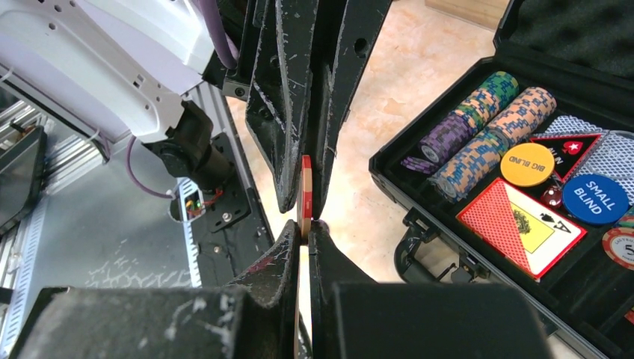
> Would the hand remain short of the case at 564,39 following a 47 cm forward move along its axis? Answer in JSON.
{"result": false}
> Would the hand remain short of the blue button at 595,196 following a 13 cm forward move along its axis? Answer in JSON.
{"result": false}
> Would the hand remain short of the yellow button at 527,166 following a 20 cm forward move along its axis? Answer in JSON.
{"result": false}
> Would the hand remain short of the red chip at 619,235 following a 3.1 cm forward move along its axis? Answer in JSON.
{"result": true}
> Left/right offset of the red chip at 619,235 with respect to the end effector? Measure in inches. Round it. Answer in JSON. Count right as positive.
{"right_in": 10}
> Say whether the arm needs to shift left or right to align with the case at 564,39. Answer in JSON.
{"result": "right"}
